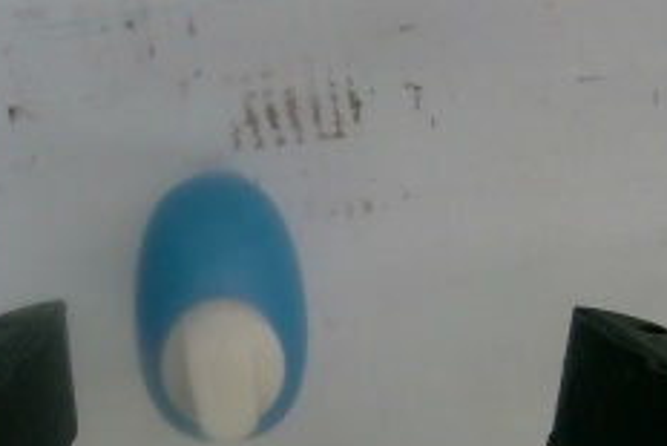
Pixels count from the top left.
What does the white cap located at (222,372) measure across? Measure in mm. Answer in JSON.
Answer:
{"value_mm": 33}
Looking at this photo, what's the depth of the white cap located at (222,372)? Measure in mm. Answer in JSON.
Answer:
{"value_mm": 156}
